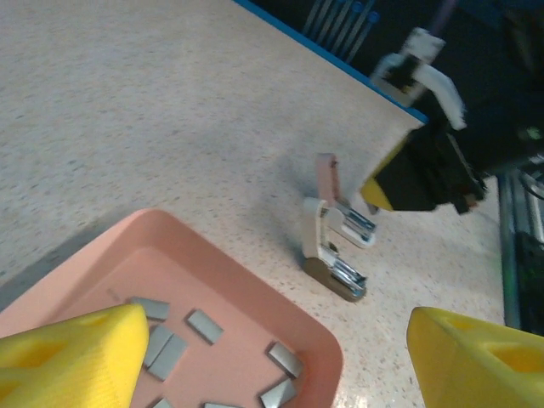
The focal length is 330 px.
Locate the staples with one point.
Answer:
(204, 325)

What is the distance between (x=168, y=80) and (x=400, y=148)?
29.9 centimetres

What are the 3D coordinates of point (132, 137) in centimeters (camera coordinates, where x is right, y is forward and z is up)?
(-14.2, 33.4, 6.7)

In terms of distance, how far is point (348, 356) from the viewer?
272 millimetres

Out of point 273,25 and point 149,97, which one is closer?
point 149,97

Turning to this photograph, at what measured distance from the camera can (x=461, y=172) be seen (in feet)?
0.759

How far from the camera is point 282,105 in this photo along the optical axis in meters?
0.475

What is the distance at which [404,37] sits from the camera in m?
0.609

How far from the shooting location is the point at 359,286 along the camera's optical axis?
29.9 centimetres

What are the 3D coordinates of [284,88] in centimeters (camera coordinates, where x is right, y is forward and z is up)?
(1.9, 50.8, 17.6)

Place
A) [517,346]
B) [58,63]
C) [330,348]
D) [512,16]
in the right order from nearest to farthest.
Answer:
[517,346] → [512,16] → [330,348] → [58,63]

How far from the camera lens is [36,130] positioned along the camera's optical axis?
0.979 feet

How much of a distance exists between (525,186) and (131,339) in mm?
730

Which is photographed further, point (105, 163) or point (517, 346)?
point (105, 163)

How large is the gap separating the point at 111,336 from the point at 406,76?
250mm

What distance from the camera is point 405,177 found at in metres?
0.269

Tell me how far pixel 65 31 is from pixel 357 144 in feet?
1.332

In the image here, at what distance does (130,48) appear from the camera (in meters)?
0.429
